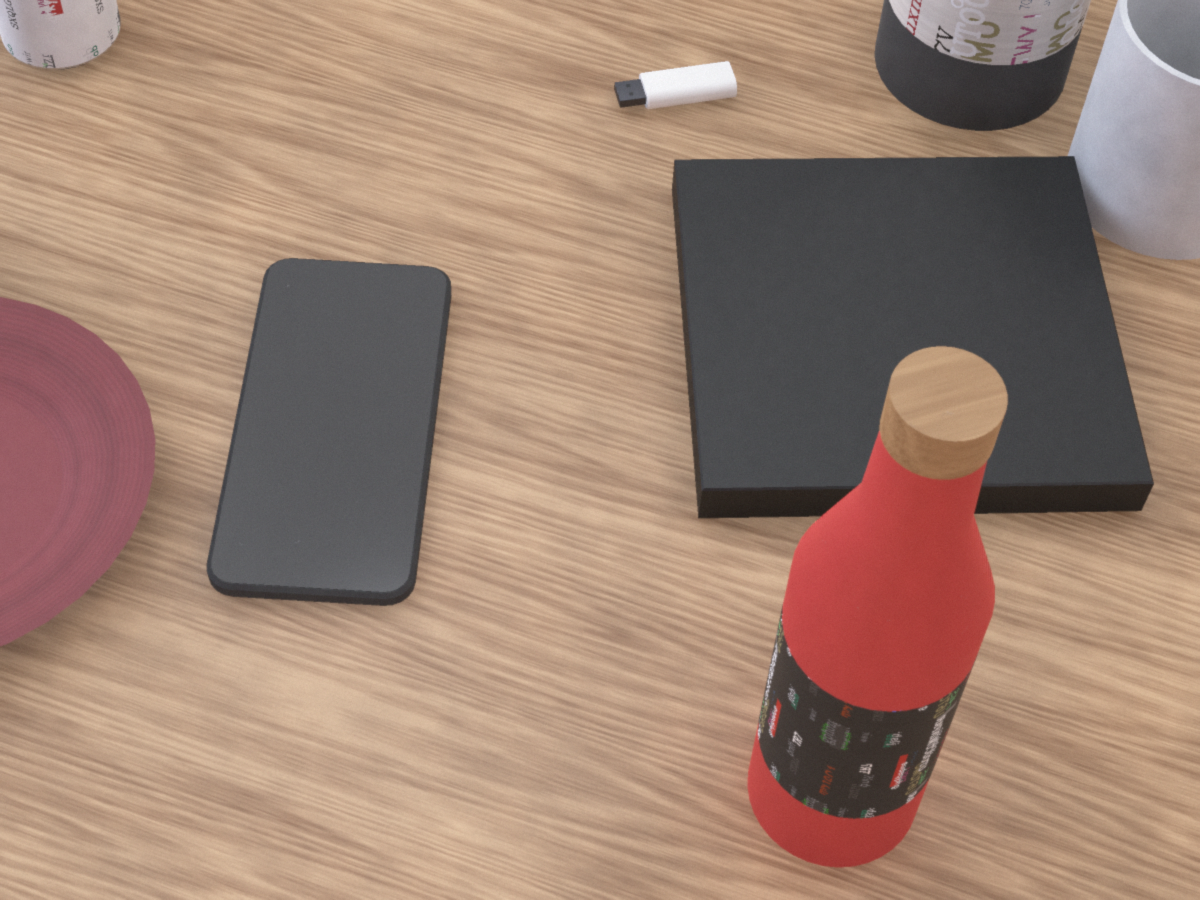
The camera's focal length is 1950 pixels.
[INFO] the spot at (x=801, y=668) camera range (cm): 57.9
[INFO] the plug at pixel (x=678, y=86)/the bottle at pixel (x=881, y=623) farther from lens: plug
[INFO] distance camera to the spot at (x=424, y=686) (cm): 70.1
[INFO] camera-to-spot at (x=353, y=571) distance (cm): 71.9
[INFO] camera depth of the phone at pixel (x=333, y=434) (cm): 75.4
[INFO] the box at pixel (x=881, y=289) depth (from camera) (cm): 78.8
